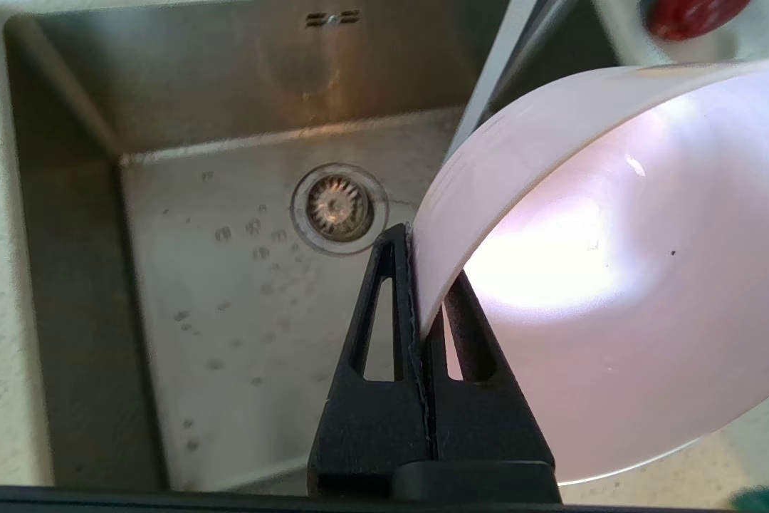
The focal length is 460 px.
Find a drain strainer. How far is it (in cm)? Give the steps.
Position in the image: (338, 209)
Edge pixels: (291, 208), (387, 208)
Span in the image = 387 - 291 = 96 px
Real span ≈ 11.7 cm
Distance = focal length * real span / span in the image = 460 * 11.7 / 96 = 56.1 cm
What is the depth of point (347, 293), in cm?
53.6
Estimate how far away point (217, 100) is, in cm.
49.1
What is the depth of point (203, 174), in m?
0.552
